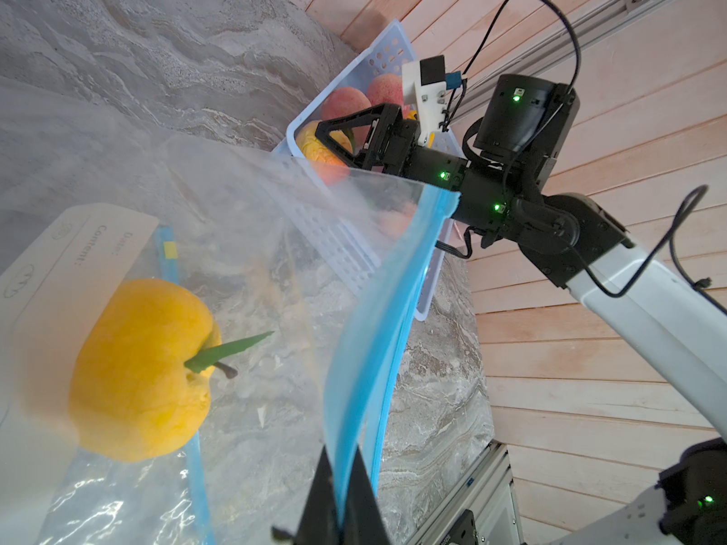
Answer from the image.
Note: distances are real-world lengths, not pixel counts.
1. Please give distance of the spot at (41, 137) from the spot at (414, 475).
0.523m
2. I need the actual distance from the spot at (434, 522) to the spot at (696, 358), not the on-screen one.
0.381m
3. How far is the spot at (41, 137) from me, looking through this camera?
0.199m
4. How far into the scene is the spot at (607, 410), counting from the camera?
0.583m
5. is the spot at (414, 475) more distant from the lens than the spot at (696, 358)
yes
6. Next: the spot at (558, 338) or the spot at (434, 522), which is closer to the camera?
the spot at (434, 522)
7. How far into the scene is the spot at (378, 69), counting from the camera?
0.463m
